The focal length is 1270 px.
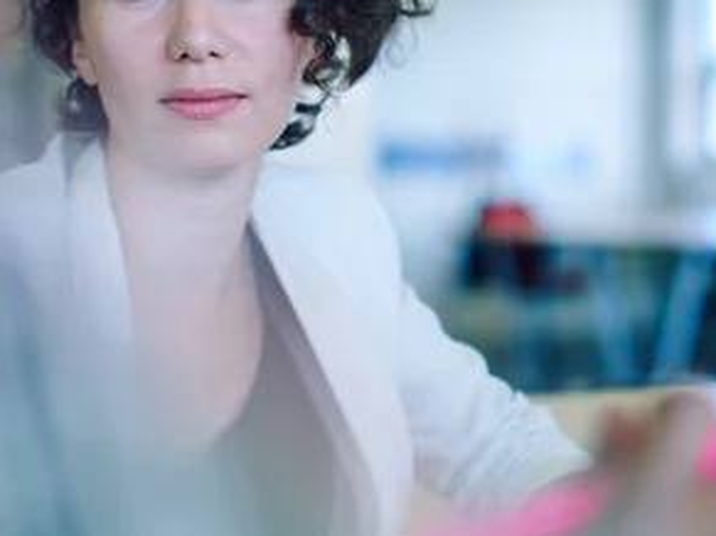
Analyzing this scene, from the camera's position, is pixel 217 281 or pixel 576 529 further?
pixel 217 281

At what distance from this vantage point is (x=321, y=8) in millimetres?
431

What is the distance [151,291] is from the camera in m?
0.40

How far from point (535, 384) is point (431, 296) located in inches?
2.8

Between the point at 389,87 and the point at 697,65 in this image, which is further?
the point at 697,65

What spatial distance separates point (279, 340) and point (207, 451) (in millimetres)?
87

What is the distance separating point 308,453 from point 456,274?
10 centimetres

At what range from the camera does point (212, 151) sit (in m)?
0.42

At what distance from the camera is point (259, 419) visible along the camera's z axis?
0.43m

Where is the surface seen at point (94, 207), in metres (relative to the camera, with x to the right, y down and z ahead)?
(-0.08, -0.02, 0.39)

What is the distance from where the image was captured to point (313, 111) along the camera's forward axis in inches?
17.8

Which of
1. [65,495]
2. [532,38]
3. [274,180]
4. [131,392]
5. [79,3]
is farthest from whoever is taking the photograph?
[532,38]

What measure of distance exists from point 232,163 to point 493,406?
0.15 metres

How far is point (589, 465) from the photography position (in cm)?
34

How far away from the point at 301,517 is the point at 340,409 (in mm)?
45

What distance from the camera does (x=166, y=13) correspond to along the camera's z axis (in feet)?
1.32

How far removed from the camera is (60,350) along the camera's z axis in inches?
10.5

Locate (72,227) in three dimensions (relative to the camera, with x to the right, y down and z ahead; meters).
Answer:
(-0.09, -0.01, 0.38)

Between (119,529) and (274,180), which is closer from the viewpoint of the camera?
(119,529)

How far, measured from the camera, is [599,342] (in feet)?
2.18

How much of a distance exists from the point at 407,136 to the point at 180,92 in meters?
0.12

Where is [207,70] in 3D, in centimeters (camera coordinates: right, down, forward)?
(-5, -6, 41)

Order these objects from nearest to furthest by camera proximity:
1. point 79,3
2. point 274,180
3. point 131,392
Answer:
1. point 131,392
2. point 79,3
3. point 274,180
